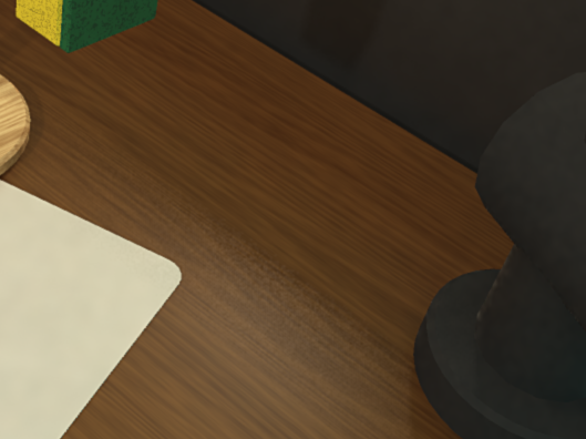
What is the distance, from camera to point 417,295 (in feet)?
2.133

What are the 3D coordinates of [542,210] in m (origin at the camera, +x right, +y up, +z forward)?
(0.128, 0.005, 0.491)

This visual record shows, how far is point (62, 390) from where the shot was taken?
0.528 meters

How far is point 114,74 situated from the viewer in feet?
2.499

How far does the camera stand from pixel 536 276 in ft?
1.705

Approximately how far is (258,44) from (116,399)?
1.339 feet

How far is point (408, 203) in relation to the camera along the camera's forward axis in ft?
2.369

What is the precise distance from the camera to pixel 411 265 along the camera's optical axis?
26.42 inches

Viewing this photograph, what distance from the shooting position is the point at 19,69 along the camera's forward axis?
29.12 inches

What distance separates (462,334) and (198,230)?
19.1cm

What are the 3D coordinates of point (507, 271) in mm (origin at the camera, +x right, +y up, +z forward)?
(123, -29, 548)

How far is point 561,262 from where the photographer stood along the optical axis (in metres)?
0.485

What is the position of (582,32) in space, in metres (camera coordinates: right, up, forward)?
(0.210, 0.136, 0.691)

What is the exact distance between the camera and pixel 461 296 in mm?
607
